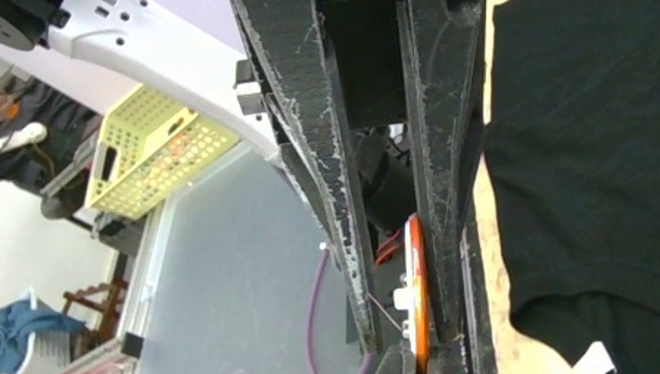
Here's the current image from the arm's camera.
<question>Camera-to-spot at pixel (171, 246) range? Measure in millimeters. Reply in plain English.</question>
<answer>That's 985 mm.</answer>
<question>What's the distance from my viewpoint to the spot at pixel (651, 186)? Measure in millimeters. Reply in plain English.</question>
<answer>431 mm from the camera.</answer>
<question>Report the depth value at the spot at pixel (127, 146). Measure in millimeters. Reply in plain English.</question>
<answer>Somewhere near 1194 mm.</answer>
